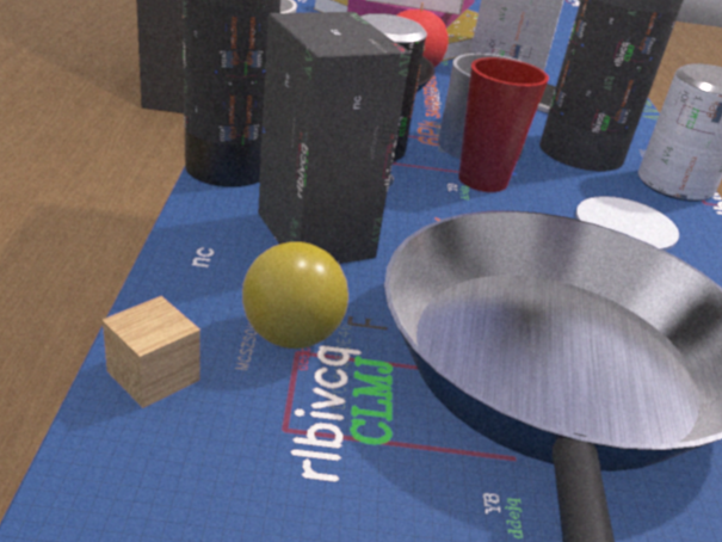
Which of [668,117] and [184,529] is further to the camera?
[668,117]

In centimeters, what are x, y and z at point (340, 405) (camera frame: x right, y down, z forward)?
(-1.2, 8.0, 44.6)

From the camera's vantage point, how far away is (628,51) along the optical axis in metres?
0.701

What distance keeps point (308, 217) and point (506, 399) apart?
0.606ft

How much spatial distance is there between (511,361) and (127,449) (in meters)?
0.246

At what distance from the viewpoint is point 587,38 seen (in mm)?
714

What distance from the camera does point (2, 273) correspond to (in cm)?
194.1

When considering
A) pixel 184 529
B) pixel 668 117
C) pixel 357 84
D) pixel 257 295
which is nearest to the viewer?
pixel 184 529

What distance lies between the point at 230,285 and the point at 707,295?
1.080 ft

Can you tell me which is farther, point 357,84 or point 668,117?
point 668,117

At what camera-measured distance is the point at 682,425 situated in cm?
46.4

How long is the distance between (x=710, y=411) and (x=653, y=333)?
0.085m

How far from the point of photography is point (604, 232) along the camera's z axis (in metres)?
0.574

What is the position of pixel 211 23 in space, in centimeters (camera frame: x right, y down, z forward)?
(-11.2, -18.5, 57.2)

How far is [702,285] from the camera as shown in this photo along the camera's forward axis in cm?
53.2

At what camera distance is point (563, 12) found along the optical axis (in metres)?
1.276

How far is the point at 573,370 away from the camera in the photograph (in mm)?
495
